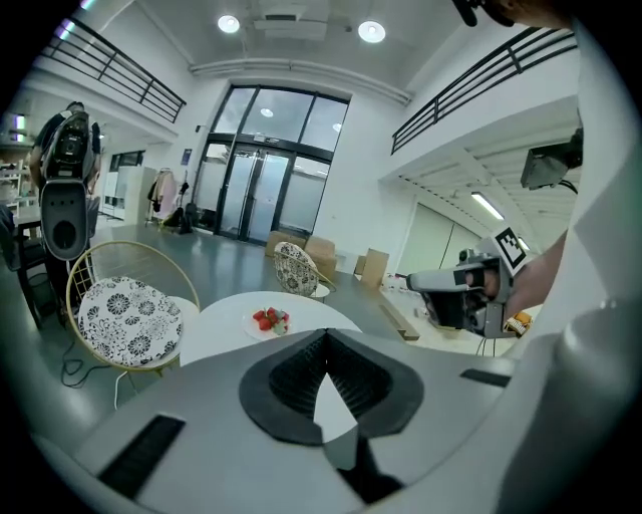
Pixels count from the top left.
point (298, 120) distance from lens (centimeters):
310
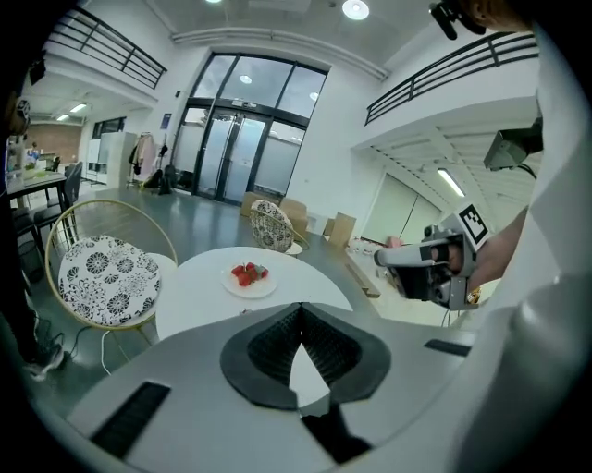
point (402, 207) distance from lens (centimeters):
393
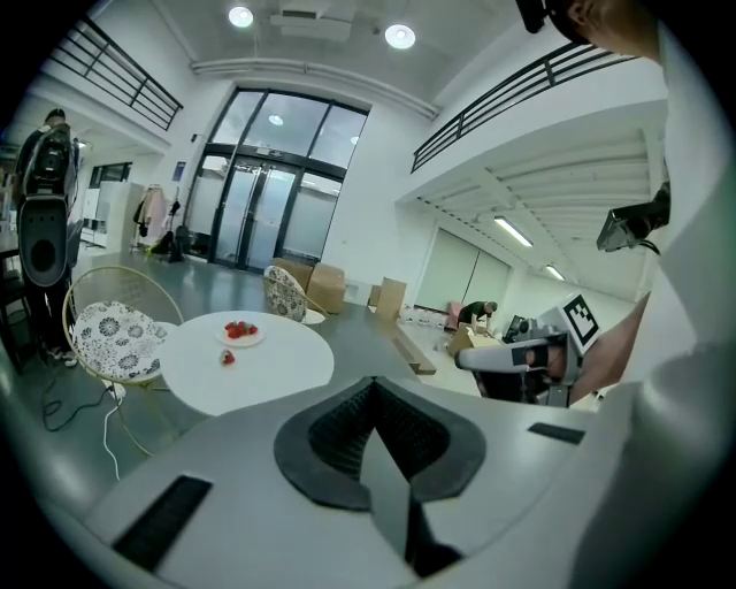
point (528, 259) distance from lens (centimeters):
470
